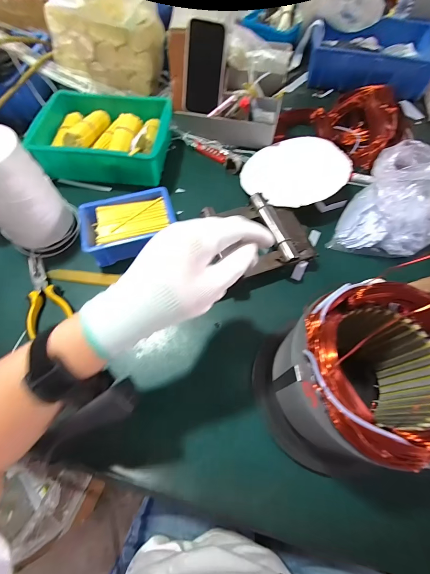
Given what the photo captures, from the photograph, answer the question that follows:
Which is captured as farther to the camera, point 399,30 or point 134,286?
point 399,30

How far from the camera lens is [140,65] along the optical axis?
57.2cm

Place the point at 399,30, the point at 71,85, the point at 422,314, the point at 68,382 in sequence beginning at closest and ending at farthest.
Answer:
the point at 68,382, the point at 422,314, the point at 71,85, the point at 399,30

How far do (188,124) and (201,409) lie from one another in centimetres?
55.6

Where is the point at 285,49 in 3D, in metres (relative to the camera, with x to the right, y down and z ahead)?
(0.144, -0.482, 0.544)

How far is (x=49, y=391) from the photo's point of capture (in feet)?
0.698

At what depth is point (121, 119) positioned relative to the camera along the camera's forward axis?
51.9 cm

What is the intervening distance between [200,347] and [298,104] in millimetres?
660

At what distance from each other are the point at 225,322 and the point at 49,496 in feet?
1.784

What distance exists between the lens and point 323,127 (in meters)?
0.572

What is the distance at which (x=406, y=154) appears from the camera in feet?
1.544

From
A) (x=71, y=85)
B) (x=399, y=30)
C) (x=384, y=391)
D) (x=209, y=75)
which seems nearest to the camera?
(x=384, y=391)

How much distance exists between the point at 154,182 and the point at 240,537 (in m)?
0.634

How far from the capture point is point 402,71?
609 mm

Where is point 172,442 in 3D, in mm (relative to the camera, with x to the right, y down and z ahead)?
(-55, 202, 347)

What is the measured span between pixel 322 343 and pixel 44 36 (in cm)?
88.5

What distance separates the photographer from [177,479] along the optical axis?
1.065 feet

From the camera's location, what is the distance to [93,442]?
33.6cm

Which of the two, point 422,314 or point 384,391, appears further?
point 384,391

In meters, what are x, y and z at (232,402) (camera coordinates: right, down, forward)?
(0.023, 0.155, 0.359)

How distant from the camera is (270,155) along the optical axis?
0.547 meters

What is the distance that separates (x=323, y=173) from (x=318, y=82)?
1.216 feet

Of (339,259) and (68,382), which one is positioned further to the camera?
(339,259)
